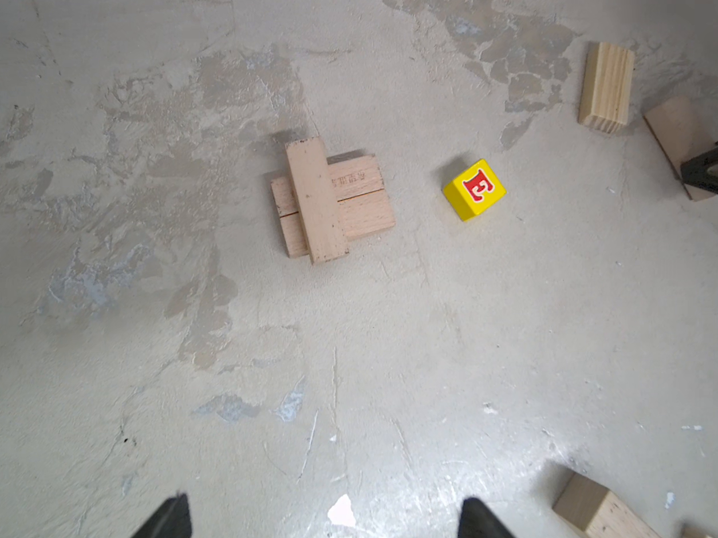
Which of the two, the plain tan oblong block at (615, 533) or the tan wooden plank at (306, 153), is farther from the gripper's fingertips right now?
Answer: The plain tan oblong block
If the gripper were moved to the right, would it end up farther from the lettered yellow block at (474, 192)? True or false?
Answer: False
To be placed on the plain tan oblong block at (615, 533), does the lettered yellow block at (474, 192) have to go down or up in the frame?
Answer: Down
